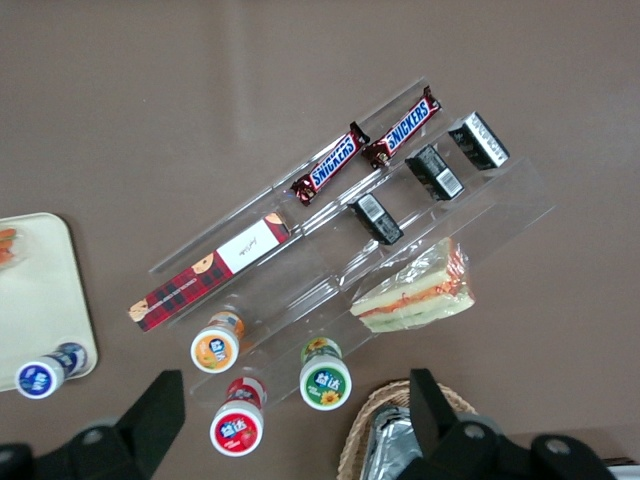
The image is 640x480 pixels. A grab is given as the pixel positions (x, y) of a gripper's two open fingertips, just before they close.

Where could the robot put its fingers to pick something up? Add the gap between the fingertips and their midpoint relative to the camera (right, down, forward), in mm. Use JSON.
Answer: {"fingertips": [[202, 249], [233, 284]], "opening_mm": 64, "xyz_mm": [-149, 37, 539]}

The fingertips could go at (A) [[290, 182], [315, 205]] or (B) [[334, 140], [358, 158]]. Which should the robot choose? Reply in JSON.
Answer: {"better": "B", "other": "off_balance"}

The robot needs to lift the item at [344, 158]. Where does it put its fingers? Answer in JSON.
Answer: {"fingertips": [[316, 154], [341, 178]]}

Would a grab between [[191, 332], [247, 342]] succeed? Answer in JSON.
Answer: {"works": true}

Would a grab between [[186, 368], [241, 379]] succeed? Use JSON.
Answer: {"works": false, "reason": "slips"}

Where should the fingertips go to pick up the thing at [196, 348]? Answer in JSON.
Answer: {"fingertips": [[192, 329], [245, 358]]}

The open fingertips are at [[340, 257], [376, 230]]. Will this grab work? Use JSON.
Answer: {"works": false, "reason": "finger_hits_object"}

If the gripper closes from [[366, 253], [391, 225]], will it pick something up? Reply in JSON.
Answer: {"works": false, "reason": "finger_hits_object"}

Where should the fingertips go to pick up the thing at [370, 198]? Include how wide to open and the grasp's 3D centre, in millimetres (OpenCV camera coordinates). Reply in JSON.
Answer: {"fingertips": [[358, 231], [389, 206]], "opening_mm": 54, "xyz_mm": [66, -29, 514]}

